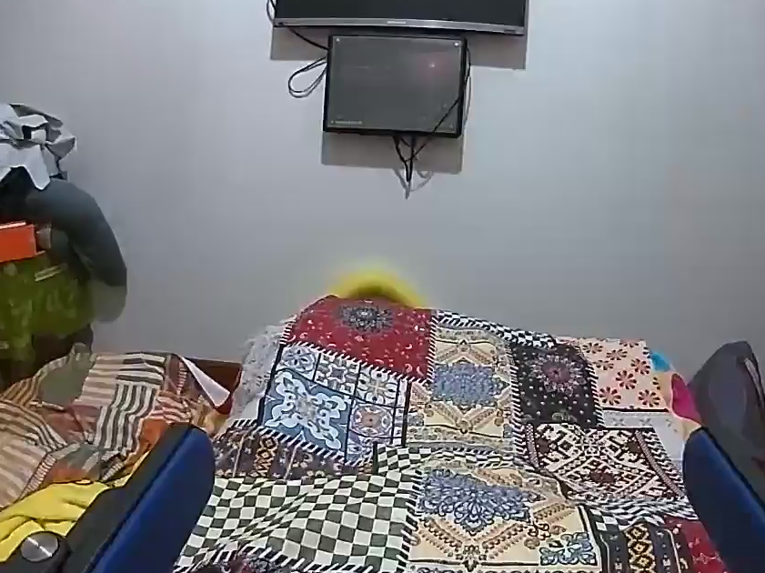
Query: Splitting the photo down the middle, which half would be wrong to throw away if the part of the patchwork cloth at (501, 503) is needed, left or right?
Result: right
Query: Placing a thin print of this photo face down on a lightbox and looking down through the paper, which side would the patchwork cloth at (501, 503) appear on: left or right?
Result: left
